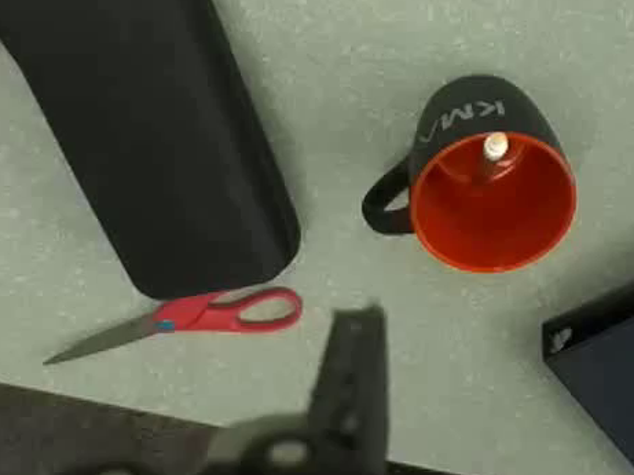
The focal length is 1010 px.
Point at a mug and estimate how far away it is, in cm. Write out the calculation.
Location: (483, 172)
Edges: (414, 138), (563, 235)
Size in pixels = √((563 - 414)² + (235 - 138)²) = 178 px
Real size ≈ 9.9 cm
Distance from the camera = focal length · real size / size in pixels = 1010 · 9.9 / 178 = 56.2 cm
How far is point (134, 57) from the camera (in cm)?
50.5
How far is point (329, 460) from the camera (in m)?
0.114
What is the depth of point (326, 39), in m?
0.567
